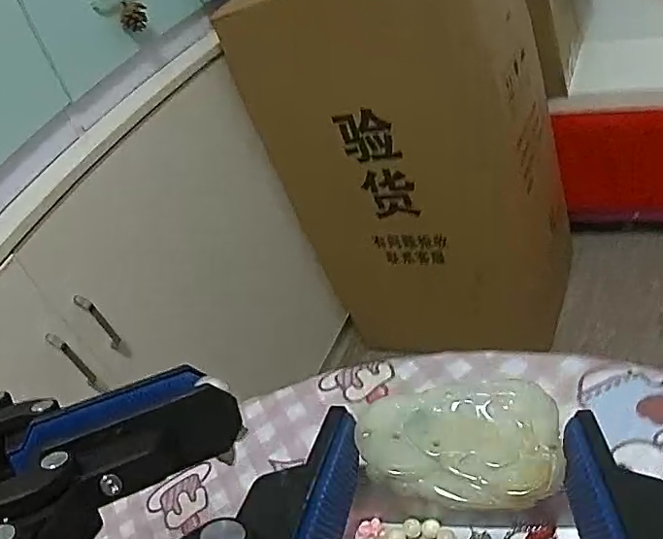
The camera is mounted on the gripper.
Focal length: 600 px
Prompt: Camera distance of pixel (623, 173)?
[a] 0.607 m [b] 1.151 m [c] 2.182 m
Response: [b] 1.151 m

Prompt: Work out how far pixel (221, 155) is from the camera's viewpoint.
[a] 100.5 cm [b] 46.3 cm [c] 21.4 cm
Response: [a] 100.5 cm

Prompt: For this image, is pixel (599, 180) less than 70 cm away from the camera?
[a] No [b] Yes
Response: [a] No

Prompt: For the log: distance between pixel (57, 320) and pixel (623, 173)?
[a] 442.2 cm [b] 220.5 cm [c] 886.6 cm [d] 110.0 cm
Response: [d] 110.0 cm

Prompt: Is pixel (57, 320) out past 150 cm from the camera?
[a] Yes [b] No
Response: [b] No

